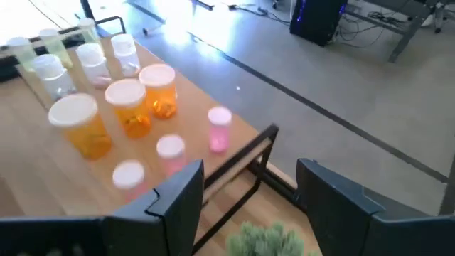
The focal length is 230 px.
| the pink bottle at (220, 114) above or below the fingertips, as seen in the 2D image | Above. |
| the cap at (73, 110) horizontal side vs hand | Left. |
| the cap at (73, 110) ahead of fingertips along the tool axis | 13.6 centimeters. |
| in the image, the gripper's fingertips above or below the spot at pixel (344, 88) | Below. |
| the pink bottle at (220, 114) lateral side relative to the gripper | Left. |
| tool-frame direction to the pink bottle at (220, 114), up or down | Down. |
